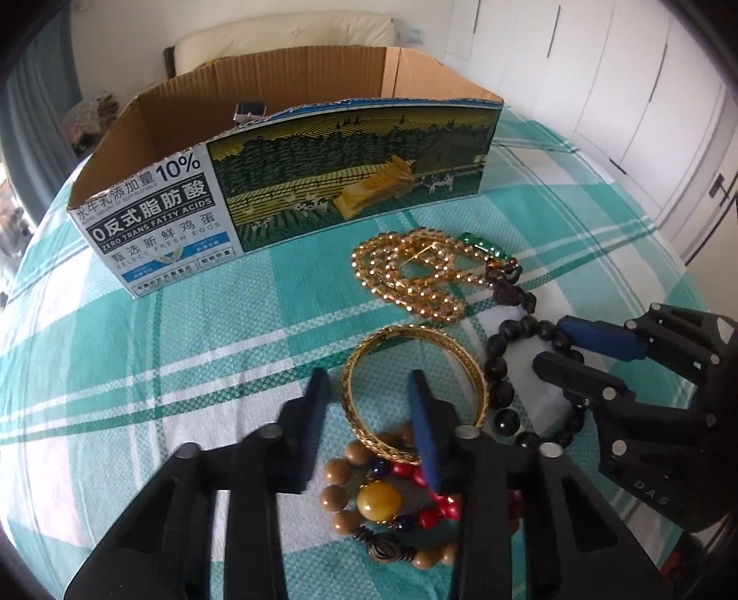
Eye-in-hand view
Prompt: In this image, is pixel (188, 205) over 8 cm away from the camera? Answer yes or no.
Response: yes

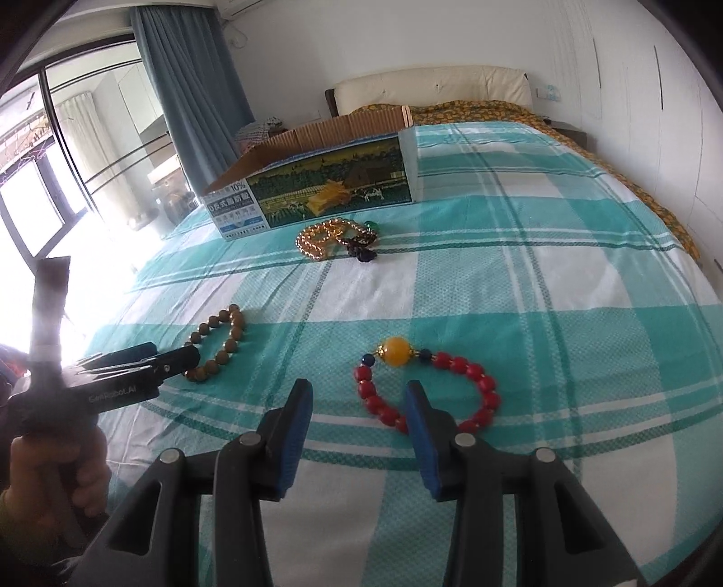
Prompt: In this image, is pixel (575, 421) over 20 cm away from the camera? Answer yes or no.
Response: no

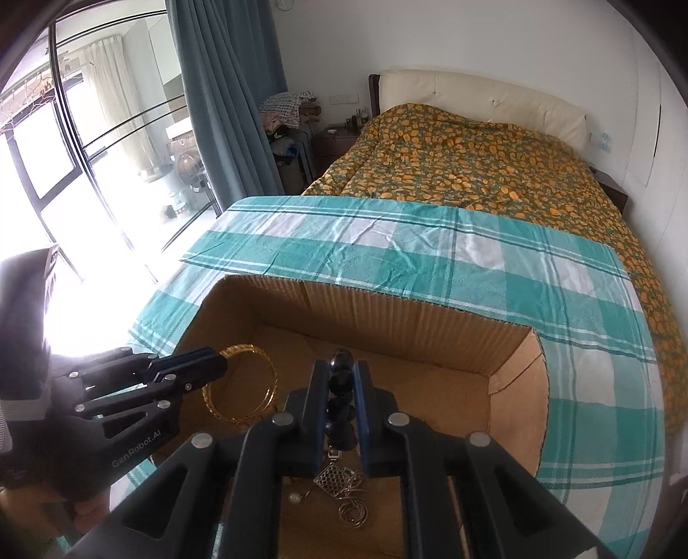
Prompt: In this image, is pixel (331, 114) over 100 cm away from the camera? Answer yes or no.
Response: yes

